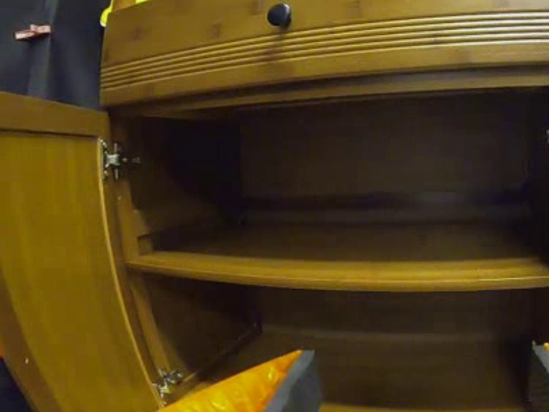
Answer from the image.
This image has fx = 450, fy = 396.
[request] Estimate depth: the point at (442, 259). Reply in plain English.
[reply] Looks like 48.0cm.
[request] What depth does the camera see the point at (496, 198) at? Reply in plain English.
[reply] It's 68.9cm away.
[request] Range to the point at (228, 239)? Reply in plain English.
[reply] 70.0cm or so.
